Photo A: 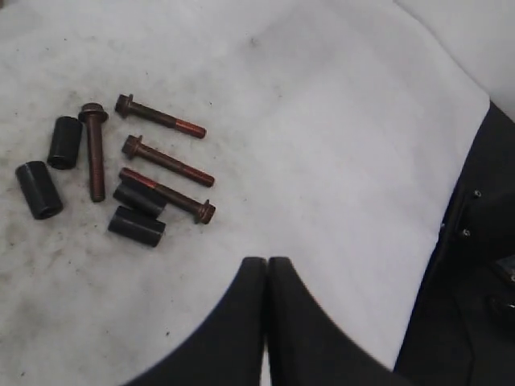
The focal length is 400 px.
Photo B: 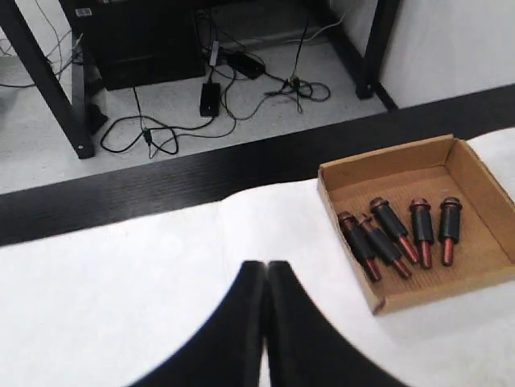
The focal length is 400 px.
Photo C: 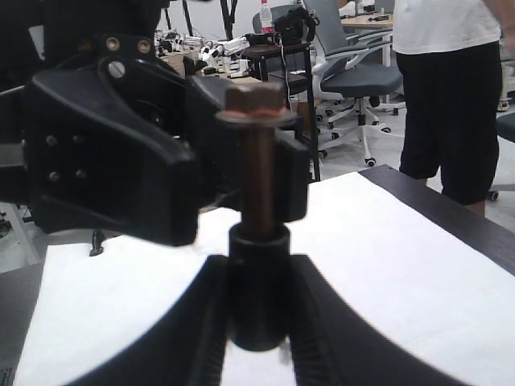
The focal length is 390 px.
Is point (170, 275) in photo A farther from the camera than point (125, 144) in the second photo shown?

nope

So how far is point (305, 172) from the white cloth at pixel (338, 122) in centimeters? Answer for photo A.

approximately 9.1 cm

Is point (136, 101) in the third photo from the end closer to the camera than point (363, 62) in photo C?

yep

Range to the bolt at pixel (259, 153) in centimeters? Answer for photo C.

approximately 9.8 cm

